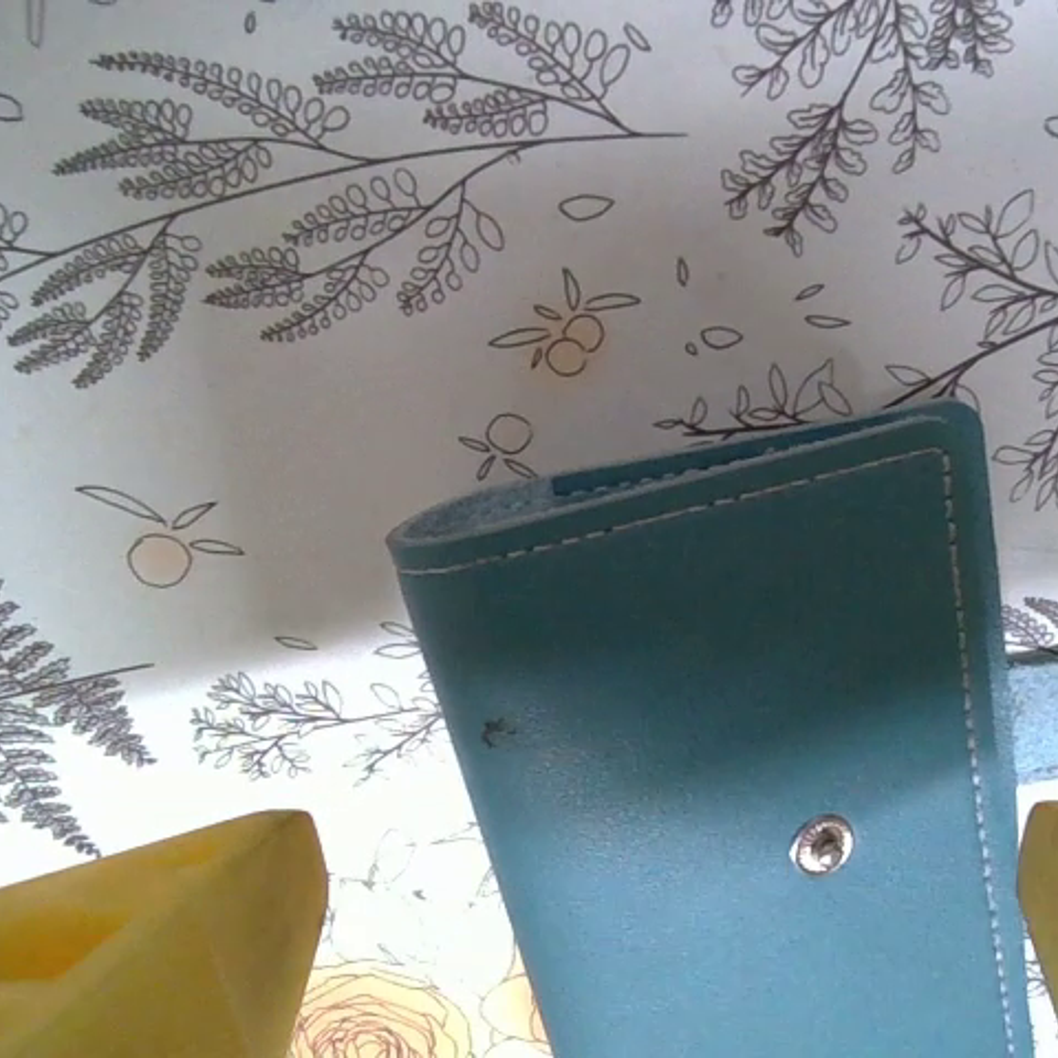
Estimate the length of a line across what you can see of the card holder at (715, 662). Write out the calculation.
Actual size: about 7.1 cm
Edges: (466, 783), (1010, 726)
Apparent size = sqrt((1010 - 466)^2 + (783 - 726)^2) = 547 px
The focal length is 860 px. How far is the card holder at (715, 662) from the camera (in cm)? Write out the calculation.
Distance = focal length * actual size / apparent size = 860 * 7.1 / 547 = 11.2 cm
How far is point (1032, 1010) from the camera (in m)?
0.148
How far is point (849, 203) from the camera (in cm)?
10.9
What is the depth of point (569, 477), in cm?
11.6
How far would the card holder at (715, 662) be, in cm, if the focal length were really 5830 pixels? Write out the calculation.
Distance = focal length * actual size / apparent size = 5830 * 7.1 / 547 = 75.7 cm
